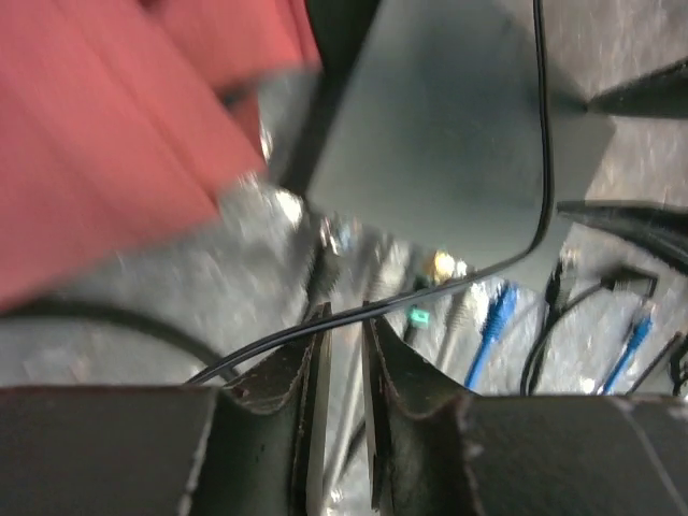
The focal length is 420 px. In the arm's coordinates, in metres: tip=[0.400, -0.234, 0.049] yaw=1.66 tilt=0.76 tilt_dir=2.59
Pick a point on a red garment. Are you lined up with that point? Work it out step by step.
Red garment: at (120, 142)
Where the gripper would land, going straight down: (309, 285)
Gap right in the picture ≈ -0.062 m
Gap up in the picture ≈ 0.059 m
Picture right, in the arm's axes = (cos(yaw), sin(yaw)) = (cos(1.66), sin(1.66)) = (-0.089, 0.996)
Picture up, in the arm's axes = (-sin(yaw), cos(yaw)) = (-0.996, -0.089)
Move = gap right · picture right + gap up · picture up = -0.062 · (-0.089, 0.996) + 0.059 · (-0.996, -0.089) = (-0.053, -0.067) m
Goal = tip + move = (0.400, -0.234) + (-0.053, -0.067) = (0.347, -0.301) m
Length of the move = √((-0.053)² + (-0.067)²) = 0.085 m
Lined up (within 0.02 m)? 0.085 ≥ 0.02, so no
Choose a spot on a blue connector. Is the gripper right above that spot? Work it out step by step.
Blue connector: at (500, 311)
Where the gripper would land, going straight down: (309, 285)
Gap right in the picture ≈ 0.112 m
Gap up in the picture ≈ -0.034 m
Picture right, in the arm's axes = (cos(yaw), sin(yaw)) = (cos(1.66), sin(1.66)) = (-0.089, 0.996)
Picture up, in the arm's axes = (-sin(yaw), cos(yaw)) = (-0.996, -0.089)
Move = gap right · picture right + gap up · picture up = 0.112 · (-0.089, 0.996) + (-0.034) · (-0.996, -0.089) = (0.024, 0.115) m
Goal = tip + move = (0.400, -0.234) + (0.024, 0.115) = (0.424, -0.119) m
Length of the move = √(0.024² + 0.115²) = 0.117 m
Lined up (within 0.02 m)? 0.117 ≥ 0.02, so no
